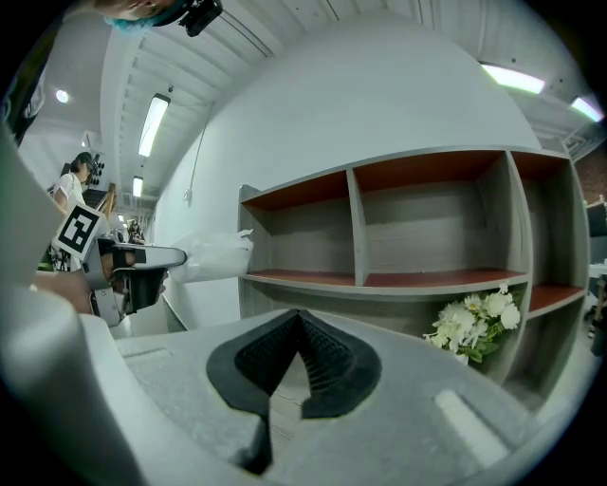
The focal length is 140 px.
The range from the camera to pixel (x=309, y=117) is forty-three centimetres.
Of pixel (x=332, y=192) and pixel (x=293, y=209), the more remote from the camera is pixel (x=293, y=209).
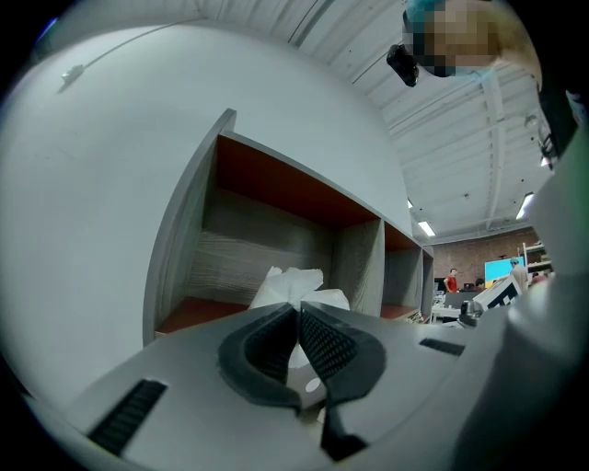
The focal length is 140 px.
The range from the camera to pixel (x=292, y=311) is nine centimetres.
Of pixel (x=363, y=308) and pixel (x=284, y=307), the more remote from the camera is pixel (x=363, y=308).
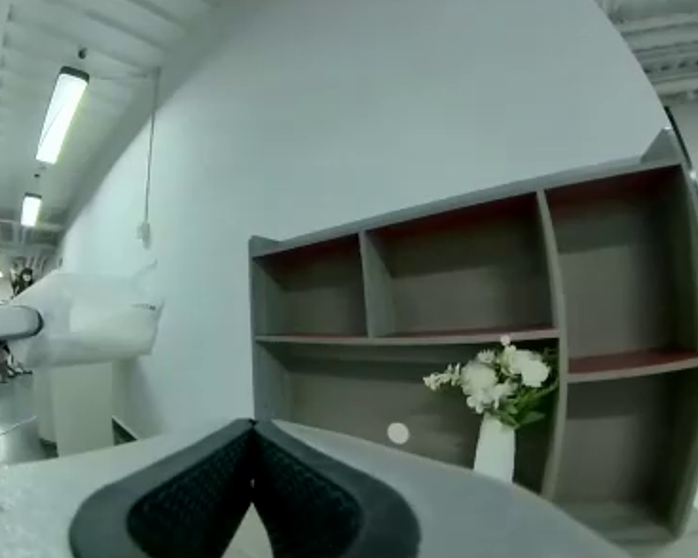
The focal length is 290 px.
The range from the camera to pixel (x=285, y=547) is eight centimetres.
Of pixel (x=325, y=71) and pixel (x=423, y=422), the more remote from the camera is pixel (x=325, y=71).
